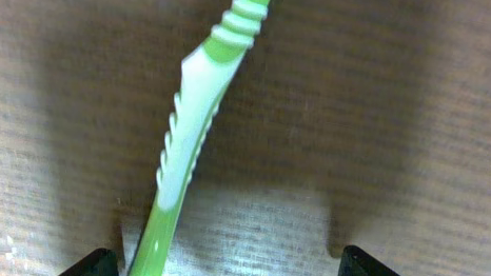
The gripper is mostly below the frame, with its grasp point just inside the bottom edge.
Question: What's the approach distance from the fingertips to the toothbrush seen at (211, 63)? Roughly is fine. Reply in plain English.
Answer: Something like 8 mm.

Question: in my own camera frame should I move up or down so I'm pointing straight at the toothbrush seen at (211, 63)
Reply in plain English.
Answer: In the picture, up.

Question: Which way, and how far, should the hand shift sideways to be centered on the toothbrush seen at (211, 63)? Roughly is fine. Reply in plain English.
Answer: 1 mm to the left, roughly.

